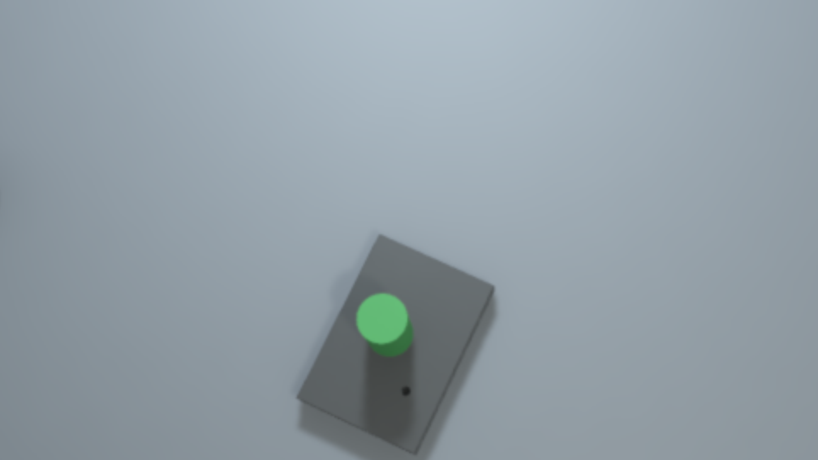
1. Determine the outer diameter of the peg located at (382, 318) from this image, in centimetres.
2.3
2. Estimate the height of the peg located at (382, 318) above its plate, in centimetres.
3.8
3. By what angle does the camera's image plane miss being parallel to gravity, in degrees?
73
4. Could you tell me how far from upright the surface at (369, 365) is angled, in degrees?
90
